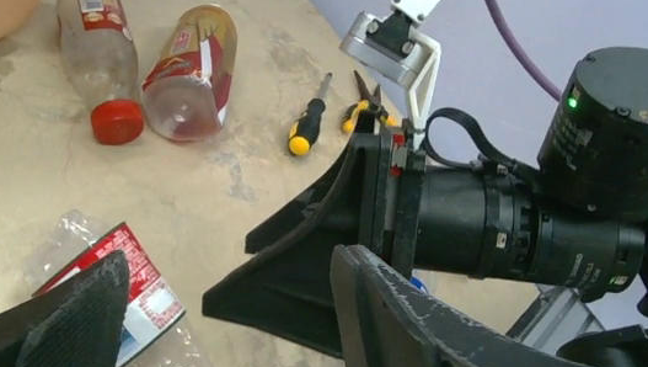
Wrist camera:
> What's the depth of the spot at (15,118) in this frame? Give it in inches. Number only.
15
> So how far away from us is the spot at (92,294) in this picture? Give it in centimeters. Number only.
11
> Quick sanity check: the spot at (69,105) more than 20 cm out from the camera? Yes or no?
Yes
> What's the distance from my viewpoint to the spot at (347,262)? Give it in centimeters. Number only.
14
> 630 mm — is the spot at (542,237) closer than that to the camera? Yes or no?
Yes
